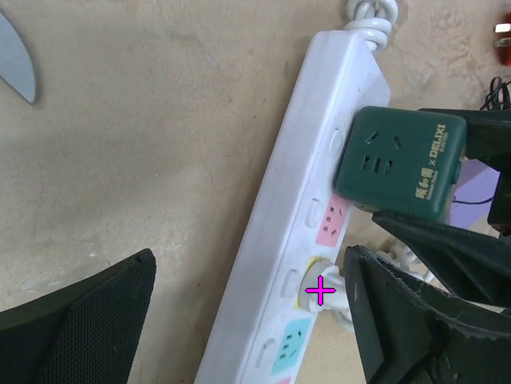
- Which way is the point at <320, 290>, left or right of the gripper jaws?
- Right.
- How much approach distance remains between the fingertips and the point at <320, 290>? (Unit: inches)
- Roughly 0.4 inches.
